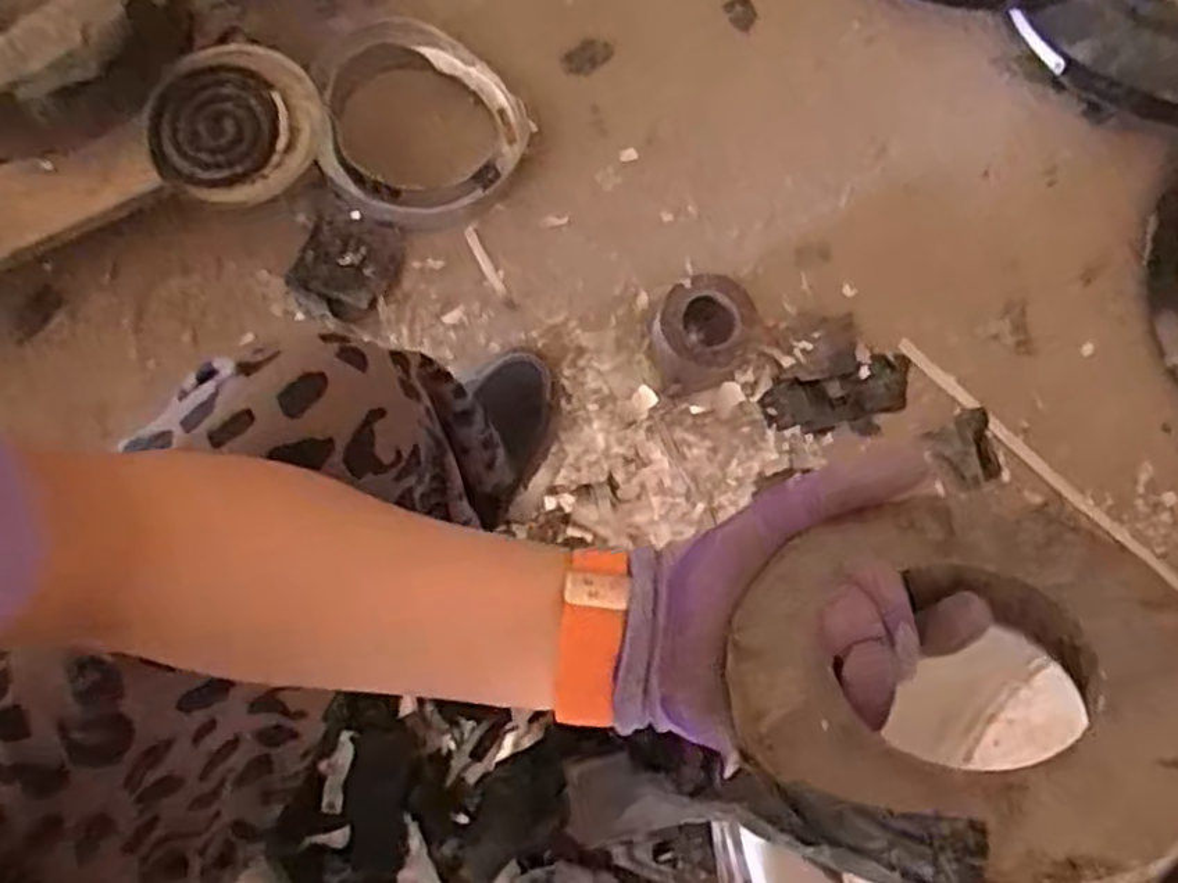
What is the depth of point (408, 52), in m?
0.868
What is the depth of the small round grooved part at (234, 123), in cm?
77.1
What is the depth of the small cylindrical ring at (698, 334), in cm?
84.1
